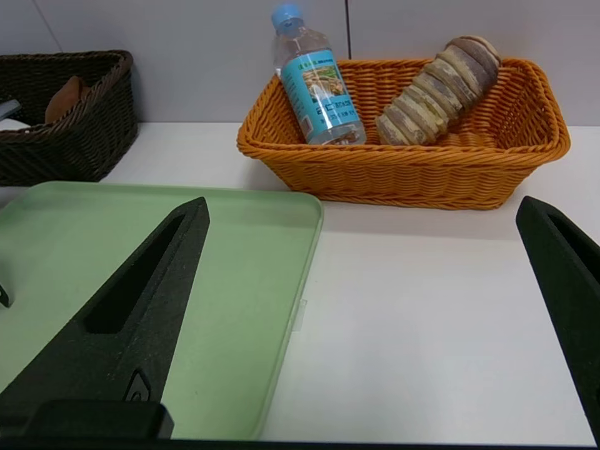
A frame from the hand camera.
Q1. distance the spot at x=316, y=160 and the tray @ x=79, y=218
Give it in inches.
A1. roughly 11.7 inches

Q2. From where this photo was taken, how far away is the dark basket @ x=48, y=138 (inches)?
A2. I'd estimate 17.2 inches.

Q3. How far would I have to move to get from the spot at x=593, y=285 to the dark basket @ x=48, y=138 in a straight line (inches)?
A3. 19.2 inches or so.

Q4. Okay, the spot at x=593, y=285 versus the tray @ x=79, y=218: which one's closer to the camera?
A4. Should be the spot at x=593, y=285.

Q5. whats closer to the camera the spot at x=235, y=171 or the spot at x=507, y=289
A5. The nearer one is the spot at x=507, y=289.

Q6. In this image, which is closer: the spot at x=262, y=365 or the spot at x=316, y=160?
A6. That would be the spot at x=262, y=365.

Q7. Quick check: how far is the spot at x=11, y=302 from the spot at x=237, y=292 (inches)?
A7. approx 8.5 inches

